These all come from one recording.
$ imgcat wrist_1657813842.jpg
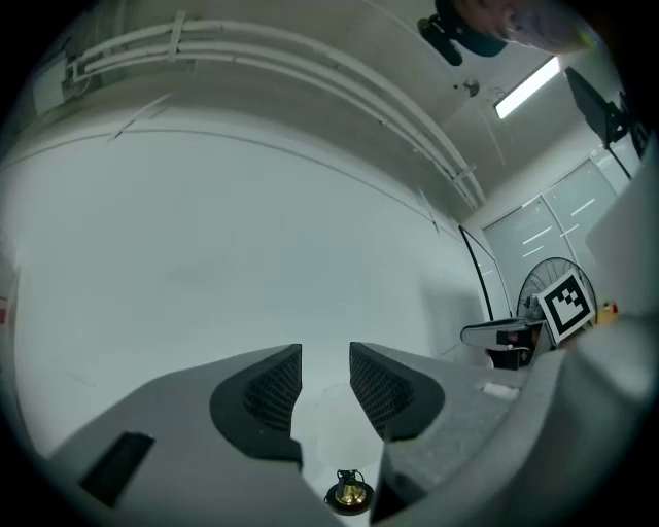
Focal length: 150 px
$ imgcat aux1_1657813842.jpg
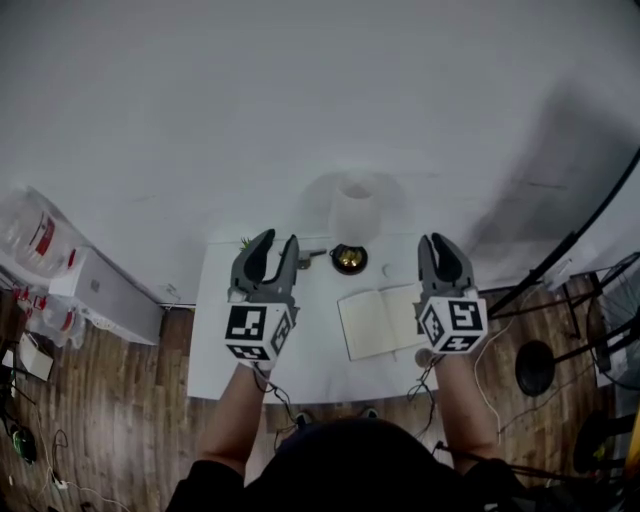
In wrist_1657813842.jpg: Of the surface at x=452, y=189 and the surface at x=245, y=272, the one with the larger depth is the surface at x=452, y=189.
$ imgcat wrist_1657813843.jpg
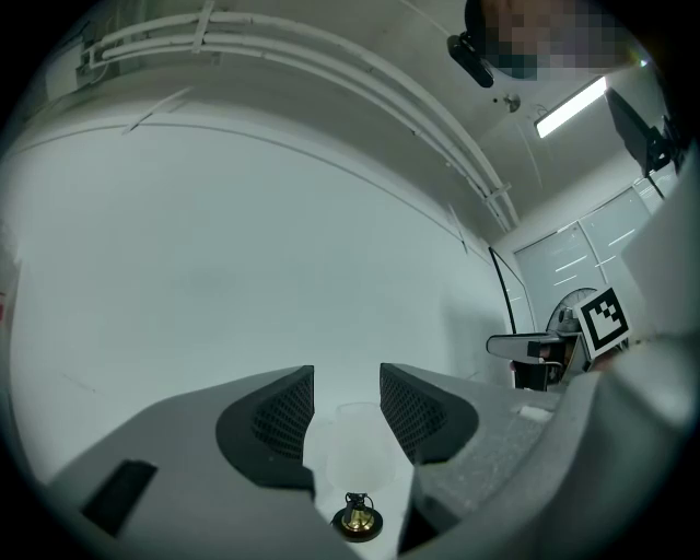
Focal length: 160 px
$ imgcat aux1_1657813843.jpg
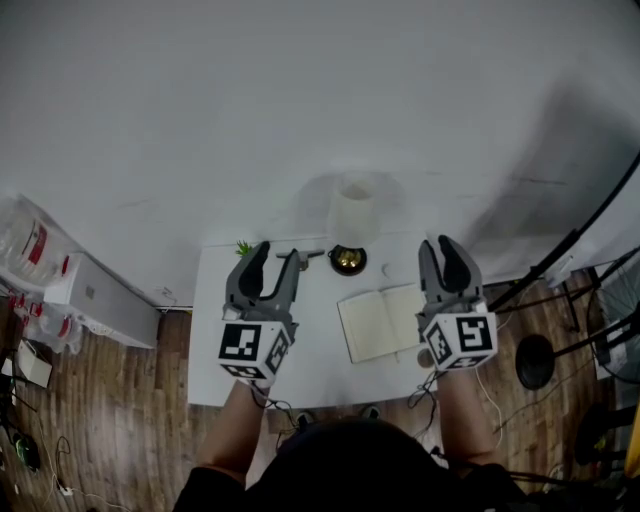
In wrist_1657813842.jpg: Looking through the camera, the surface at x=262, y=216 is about 53.5 cm away.
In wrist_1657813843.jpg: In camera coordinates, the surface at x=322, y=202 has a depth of 66.0 cm.
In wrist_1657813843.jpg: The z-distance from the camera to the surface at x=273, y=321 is 41.1 cm.
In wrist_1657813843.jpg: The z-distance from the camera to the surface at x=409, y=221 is 97.6 cm.
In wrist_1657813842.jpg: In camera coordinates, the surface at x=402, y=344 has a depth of 58.8 cm.
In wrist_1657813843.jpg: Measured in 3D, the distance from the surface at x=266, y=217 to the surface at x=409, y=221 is 82.2 cm.
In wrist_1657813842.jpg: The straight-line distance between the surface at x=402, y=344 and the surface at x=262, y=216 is 76.7 cm.
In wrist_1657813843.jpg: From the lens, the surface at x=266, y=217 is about 50.9 cm away.
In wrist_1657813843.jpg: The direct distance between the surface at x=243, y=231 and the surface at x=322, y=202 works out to 34.6 cm.
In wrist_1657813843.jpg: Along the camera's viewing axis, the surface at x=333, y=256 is 58.4 cm out.
